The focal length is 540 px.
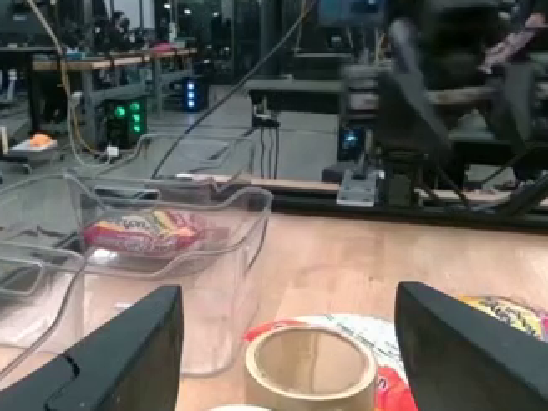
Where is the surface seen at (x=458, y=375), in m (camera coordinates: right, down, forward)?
(0.027, 0.025, 0.083)

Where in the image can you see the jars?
(306, 376)

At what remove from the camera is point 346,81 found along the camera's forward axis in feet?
1.489

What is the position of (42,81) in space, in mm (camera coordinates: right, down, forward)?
(-1851, -994, 4185)

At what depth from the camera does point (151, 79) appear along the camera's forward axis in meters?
5.006

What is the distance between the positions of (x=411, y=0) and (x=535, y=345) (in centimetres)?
46.0

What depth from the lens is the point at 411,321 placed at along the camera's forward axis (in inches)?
3.88

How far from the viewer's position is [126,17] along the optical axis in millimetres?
4882

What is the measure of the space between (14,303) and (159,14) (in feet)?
15.848

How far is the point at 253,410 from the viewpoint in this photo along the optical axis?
204 mm

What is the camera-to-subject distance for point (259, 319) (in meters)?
0.494

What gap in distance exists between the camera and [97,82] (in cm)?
480.5

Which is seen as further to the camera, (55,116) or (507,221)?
(55,116)

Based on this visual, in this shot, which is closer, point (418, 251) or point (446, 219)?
point (418, 251)

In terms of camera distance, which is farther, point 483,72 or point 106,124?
point 106,124

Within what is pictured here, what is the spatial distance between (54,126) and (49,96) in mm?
248

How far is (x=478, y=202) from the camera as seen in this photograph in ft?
2.591

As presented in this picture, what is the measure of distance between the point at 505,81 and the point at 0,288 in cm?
47.9
